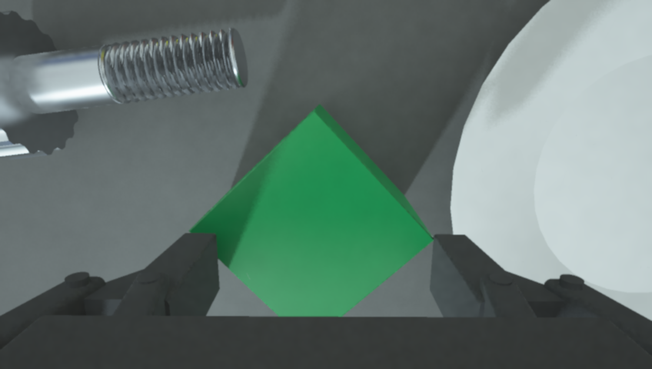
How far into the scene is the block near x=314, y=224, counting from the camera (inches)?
4.7
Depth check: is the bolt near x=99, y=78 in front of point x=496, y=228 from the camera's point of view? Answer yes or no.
yes
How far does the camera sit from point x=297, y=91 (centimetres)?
16.1
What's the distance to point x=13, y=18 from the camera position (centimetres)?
13.4
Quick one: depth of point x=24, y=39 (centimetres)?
13.7
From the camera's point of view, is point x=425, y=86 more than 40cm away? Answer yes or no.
no
